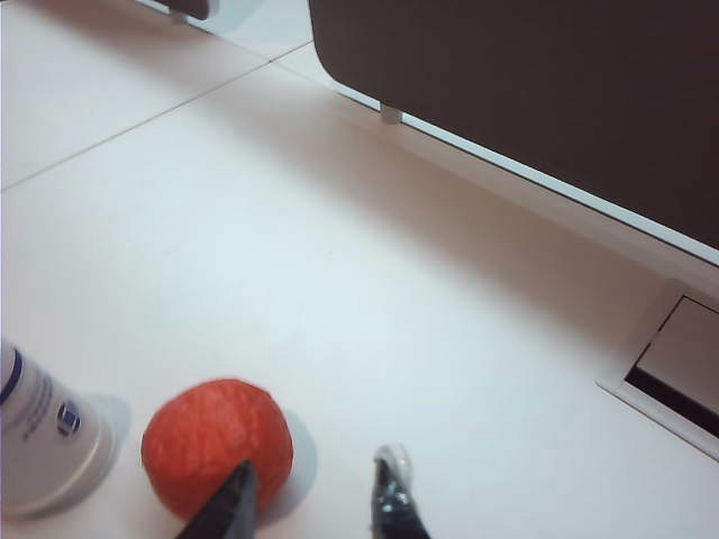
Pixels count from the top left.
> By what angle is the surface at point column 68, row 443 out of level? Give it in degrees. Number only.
85
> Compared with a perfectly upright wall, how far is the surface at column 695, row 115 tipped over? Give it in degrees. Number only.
1
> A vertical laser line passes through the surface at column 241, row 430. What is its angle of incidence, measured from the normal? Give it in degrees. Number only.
20
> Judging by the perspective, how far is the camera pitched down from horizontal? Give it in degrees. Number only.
48
